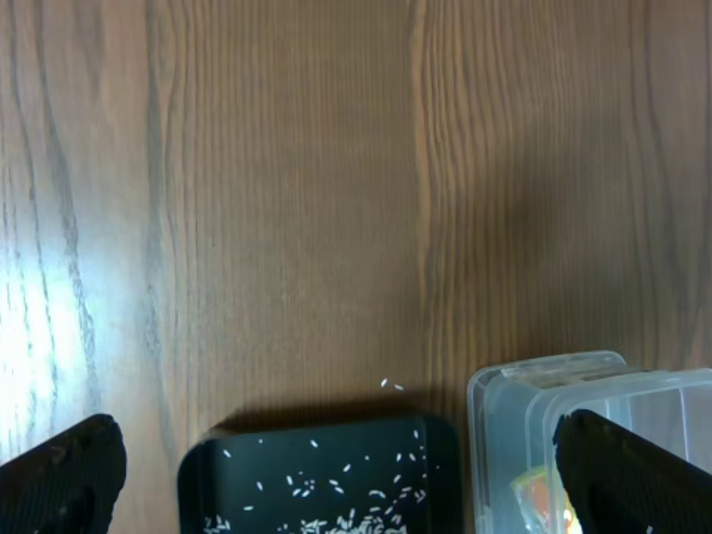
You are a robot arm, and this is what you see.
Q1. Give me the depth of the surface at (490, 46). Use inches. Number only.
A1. 15.3

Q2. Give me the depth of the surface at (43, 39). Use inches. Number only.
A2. 12.2

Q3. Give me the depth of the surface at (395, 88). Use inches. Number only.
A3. 14.5

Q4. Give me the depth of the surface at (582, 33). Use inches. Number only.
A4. 16.1

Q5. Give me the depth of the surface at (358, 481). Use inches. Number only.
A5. 14.1

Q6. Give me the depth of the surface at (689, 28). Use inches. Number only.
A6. 17.2

